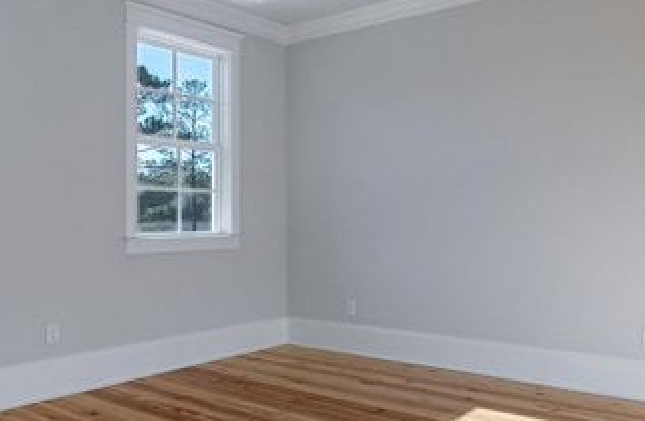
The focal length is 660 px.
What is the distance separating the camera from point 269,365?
16.5 feet

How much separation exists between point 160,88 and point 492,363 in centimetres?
313

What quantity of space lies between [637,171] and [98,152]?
3467mm

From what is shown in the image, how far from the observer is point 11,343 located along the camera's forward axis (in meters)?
3.85

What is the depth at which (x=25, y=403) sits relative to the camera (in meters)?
3.87

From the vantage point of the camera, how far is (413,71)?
520 centimetres

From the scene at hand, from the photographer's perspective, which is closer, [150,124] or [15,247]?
[15,247]

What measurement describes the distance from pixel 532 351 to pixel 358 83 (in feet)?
8.05

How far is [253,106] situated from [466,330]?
250 centimetres

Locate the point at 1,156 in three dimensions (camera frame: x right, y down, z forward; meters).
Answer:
(-1.91, -0.32, 3.81)

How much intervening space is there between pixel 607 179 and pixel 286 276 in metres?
2.76

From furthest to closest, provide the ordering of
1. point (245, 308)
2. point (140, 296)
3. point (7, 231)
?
point (245, 308) > point (140, 296) > point (7, 231)

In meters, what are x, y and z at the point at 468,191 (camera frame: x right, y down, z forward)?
(1.05, -0.14, 4.94)

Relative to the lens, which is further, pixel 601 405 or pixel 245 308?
pixel 245 308

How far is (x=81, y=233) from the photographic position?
4254mm

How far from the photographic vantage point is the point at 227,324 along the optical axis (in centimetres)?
534

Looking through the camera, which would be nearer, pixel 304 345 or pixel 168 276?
pixel 168 276

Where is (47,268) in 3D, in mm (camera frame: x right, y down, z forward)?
(-1727, 361, 4051)

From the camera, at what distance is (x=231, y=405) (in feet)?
12.9

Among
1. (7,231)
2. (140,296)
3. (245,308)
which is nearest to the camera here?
(7,231)

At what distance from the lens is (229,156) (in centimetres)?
541

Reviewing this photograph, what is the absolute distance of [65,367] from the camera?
4.13m

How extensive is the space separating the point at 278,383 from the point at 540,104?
261 centimetres
